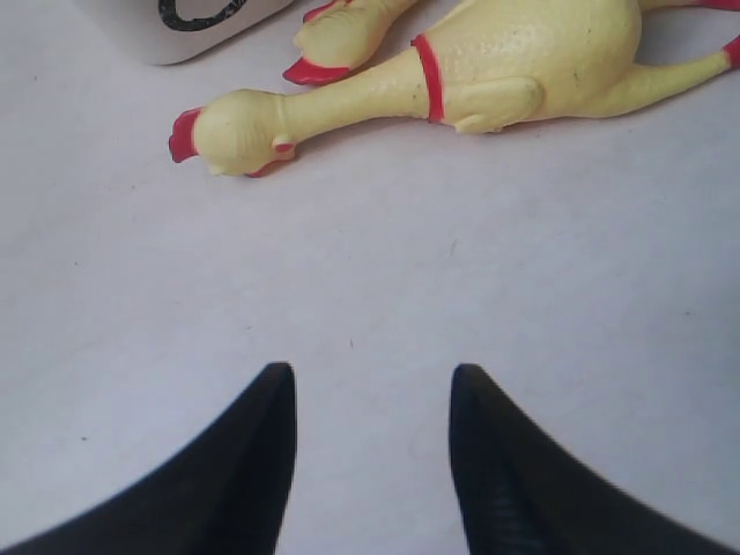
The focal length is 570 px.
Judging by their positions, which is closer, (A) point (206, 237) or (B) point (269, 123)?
(B) point (269, 123)

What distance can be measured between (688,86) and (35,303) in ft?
1.391

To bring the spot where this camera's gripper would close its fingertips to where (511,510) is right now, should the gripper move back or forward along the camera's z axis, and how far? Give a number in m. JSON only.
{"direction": "back", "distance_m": 0.044}

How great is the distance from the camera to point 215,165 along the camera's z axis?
0.343 meters

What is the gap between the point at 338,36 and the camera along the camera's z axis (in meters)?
0.359

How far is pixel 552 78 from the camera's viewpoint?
30.9 cm

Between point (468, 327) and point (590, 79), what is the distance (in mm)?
151

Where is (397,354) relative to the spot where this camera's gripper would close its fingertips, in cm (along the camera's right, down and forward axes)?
(1.5, 2.7, 20.5)

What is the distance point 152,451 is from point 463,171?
0.805 feet

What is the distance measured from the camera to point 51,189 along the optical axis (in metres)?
0.388

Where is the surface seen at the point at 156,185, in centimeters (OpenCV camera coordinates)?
(-14.0, -4.4, 37.9)

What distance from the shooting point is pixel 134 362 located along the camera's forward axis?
13.49 inches

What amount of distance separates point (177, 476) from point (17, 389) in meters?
0.333

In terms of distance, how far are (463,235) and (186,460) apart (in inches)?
10.88

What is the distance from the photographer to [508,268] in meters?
0.331

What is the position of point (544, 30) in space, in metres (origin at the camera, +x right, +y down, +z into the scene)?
(0.092, -0.116, 0.301)

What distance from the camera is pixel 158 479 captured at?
75mm

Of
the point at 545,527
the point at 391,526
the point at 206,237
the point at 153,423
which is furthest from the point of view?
the point at 206,237

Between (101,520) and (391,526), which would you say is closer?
(101,520)

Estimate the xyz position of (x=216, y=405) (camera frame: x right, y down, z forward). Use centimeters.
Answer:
(-8.7, 8.8, 32.8)

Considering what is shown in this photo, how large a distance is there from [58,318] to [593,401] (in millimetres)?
319

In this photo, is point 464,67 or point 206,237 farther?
point 206,237

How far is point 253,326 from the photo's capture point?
0.340 m

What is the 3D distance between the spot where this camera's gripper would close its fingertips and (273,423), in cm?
3.0

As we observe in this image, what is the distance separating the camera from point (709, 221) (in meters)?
0.325

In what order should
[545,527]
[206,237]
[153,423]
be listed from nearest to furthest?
1. [545,527]
2. [153,423]
3. [206,237]

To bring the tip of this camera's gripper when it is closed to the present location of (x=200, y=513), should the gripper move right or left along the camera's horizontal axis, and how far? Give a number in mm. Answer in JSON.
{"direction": "left", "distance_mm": 21}
